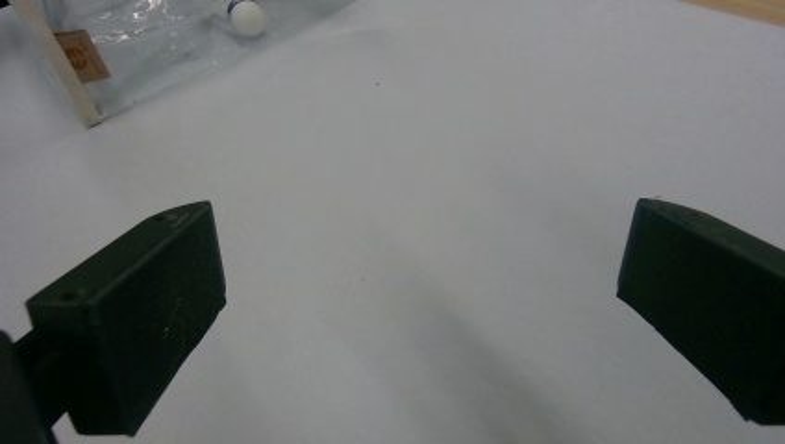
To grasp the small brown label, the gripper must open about 0.7 inches.
